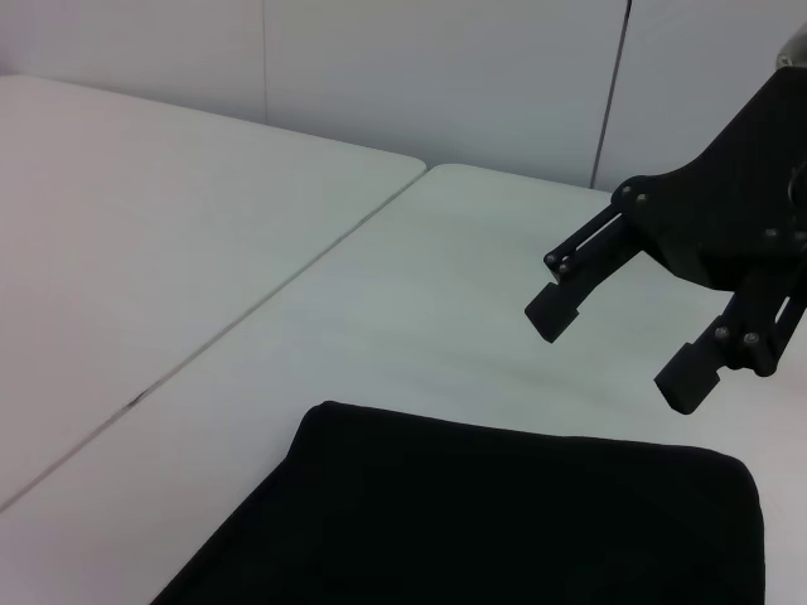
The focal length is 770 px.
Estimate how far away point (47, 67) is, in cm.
97.9
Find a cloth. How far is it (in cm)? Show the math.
Location: (385, 507)
Endpoints: (243, 503), (758, 503)
Span in pixels = 758 - 243 = 515 px
Actual span ~ 25.2 cm
Distance from the camera = focal length * actual span / span in pixels = 770 * 25.2 / 515 = 37.7 cm
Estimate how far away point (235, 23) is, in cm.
86.4
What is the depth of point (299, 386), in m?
0.461
